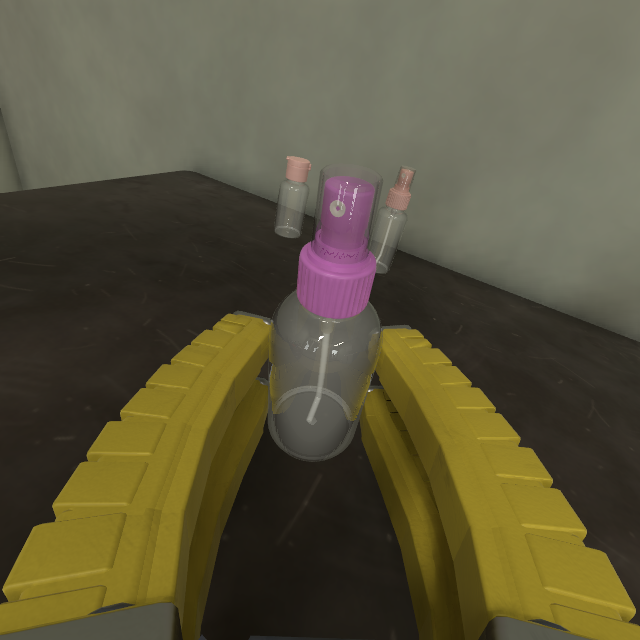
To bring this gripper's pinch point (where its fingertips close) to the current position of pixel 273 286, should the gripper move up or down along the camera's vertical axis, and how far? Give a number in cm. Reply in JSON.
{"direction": "up", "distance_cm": 5.4}

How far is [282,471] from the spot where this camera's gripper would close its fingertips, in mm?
69

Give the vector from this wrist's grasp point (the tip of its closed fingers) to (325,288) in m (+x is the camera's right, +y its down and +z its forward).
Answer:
(0.002, -0.031, -0.047)

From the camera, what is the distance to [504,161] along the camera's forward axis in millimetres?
383

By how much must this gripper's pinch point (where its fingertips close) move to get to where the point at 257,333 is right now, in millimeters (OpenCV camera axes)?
(-22, -17, -20)

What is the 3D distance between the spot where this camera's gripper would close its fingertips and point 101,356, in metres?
0.153

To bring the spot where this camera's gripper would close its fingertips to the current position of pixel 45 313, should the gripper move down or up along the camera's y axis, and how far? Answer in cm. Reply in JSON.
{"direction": "up", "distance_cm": 2.6}

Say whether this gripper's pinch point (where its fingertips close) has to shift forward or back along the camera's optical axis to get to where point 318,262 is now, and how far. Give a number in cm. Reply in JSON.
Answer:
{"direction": "back", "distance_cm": 4.9}

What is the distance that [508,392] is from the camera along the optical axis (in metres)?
0.272

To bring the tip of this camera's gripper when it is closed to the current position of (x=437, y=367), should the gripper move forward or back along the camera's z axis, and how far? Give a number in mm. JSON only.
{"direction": "back", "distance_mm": 32}

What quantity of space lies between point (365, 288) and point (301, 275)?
0.020 meters

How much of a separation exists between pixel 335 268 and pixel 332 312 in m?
0.014

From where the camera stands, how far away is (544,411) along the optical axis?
0.861 ft

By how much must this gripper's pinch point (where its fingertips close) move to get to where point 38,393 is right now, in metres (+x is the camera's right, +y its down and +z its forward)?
(-0.152, 0.018, 0.040)

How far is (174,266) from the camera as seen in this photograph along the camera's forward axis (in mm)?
319

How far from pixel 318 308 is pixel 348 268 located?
16 millimetres

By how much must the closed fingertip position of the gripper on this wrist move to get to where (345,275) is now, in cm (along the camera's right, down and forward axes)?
(0.8, -3.4, -5.0)

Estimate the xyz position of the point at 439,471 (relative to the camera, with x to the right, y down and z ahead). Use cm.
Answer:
(2.9, 3.7, 8.3)

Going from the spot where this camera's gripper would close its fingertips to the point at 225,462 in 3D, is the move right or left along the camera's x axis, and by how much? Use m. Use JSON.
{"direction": "left", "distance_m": 0.029}

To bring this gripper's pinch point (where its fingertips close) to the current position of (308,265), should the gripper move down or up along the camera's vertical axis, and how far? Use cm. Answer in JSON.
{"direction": "up", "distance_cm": 3.7}
